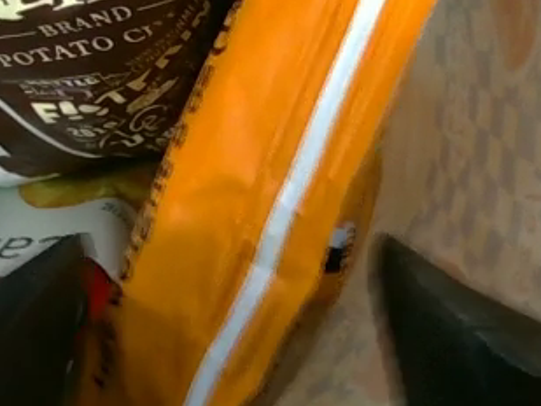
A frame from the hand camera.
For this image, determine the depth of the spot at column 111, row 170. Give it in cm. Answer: 24.2 cm or so.
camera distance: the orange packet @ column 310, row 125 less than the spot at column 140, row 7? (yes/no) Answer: yes
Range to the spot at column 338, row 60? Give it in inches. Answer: 3.7 in.
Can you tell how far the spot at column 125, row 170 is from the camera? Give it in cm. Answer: Depth: 24.3 cm.
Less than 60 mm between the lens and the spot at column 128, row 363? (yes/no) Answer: no
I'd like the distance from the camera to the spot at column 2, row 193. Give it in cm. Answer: Roughly 23.2 cm.
